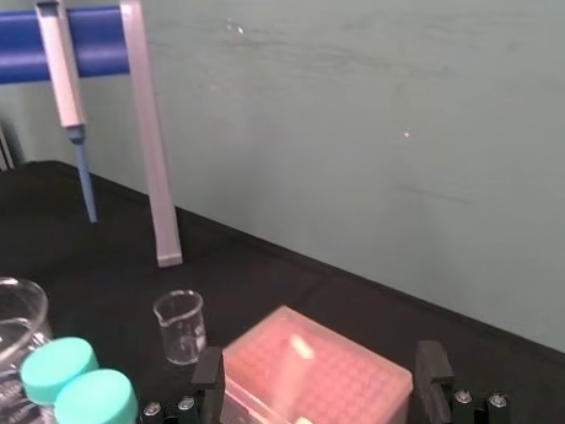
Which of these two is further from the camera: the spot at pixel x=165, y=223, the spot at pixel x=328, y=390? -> the spot at pixel x=165, y=223
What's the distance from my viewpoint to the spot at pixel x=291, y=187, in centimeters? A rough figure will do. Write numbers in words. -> ninety-one centimetres
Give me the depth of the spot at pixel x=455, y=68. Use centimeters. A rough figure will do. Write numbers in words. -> sixty-three centimetres
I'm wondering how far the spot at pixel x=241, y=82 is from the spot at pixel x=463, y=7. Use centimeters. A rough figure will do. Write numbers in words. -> forty-two centimetres
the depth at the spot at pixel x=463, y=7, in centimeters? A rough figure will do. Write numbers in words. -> fifty-nine centimetres
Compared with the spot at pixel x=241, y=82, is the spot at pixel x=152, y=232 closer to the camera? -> yep
